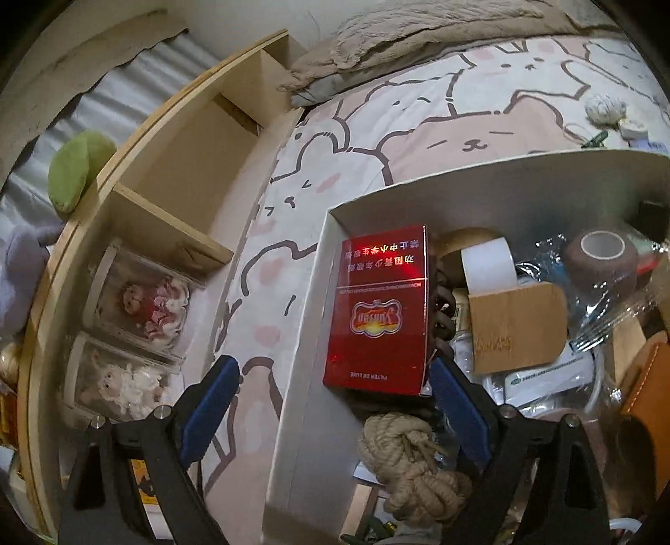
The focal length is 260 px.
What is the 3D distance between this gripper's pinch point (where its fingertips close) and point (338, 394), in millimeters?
30

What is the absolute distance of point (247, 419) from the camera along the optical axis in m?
0.260

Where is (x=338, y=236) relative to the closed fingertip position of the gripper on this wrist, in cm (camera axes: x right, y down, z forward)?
(0.4, -6.8, 3.3)

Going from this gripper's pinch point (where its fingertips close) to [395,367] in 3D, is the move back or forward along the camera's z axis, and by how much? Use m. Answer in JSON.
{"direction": "back", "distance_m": 0.018}

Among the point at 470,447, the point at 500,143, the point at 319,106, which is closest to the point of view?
the point at 470,447

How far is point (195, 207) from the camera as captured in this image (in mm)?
615

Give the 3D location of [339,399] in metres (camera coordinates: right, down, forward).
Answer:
(0.004, 0.066, 0.142)

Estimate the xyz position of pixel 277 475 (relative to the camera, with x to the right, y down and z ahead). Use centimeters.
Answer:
(-2.6, 8.7, 9.6)

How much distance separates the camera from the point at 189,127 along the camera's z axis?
602 mm

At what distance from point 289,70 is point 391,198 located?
82.2 cm

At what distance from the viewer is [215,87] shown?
1.956ft

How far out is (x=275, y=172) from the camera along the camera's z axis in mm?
501

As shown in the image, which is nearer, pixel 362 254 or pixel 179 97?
pixel 362 254

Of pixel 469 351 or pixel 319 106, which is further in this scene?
pixel 319 106

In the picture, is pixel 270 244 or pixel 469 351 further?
pixel 270 244

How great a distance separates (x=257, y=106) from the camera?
74.6 centimetres

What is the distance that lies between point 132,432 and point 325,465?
107mm

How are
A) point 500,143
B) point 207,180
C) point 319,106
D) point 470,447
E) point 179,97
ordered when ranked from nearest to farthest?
point 470,447 < point 500,143 < point 179,97 < point 319,106 < point 207,180

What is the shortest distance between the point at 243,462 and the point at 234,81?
104.3cm

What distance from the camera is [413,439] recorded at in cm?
11.0

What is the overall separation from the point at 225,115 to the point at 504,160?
0.960m

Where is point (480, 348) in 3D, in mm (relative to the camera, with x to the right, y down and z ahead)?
(74, 30, 112)

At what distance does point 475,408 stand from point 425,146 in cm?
35.4

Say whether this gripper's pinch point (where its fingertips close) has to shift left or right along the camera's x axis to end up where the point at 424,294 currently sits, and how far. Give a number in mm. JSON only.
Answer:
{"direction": "right", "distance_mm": 44}

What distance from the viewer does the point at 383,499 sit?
0.477ft

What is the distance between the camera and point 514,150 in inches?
8.79

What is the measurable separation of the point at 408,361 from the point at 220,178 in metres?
0.783
